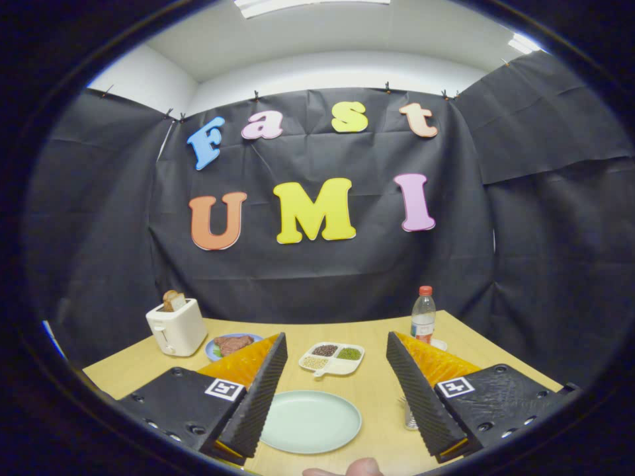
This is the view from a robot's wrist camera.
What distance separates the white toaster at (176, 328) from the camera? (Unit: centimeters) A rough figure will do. 44
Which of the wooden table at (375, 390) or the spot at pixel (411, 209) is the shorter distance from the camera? wooden table at (375, 390)
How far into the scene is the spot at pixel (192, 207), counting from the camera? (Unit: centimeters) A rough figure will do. 93
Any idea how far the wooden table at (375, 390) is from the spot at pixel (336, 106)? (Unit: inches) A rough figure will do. 52
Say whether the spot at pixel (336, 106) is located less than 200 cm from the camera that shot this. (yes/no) yes
